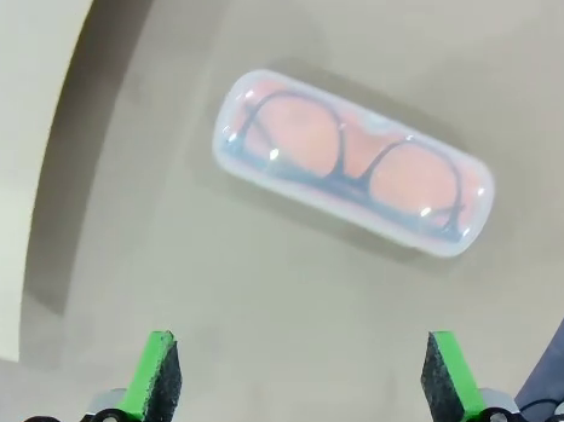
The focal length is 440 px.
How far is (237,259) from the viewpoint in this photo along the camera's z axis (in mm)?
281

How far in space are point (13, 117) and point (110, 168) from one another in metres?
0.078

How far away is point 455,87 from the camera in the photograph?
24.4 centimetres

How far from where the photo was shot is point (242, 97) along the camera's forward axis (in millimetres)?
255

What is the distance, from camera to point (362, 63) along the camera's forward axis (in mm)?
247

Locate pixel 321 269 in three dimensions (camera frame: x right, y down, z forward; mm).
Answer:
(25, 37, 277)

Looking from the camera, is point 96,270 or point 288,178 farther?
point 96,270

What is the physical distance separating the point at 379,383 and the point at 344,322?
0.057m

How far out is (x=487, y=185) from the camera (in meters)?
0.243

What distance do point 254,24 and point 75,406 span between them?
0.334 m

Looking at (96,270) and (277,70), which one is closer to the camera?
(277,70)

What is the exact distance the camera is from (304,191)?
0.259 meters

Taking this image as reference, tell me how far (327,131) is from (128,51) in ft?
0.451

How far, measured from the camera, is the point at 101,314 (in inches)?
11.86

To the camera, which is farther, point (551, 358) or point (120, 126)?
point (551, 358)

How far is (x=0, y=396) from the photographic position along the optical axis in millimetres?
338

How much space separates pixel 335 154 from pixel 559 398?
1.484 metres

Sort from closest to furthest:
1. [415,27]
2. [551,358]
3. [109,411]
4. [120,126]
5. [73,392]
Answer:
[109,411] → [415,27] → [120,126] → [73,392] → [551,358]

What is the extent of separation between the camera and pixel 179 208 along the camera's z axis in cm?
27.7

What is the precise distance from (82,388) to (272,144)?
0.254m

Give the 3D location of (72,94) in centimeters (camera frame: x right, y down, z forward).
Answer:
(-14.3, -8.0, 26.8)

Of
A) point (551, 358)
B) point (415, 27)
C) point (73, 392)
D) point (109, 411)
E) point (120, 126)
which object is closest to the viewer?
point (109, 411)

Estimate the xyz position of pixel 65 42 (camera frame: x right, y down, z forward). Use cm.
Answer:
(-11.9, -9.3, 21.0)
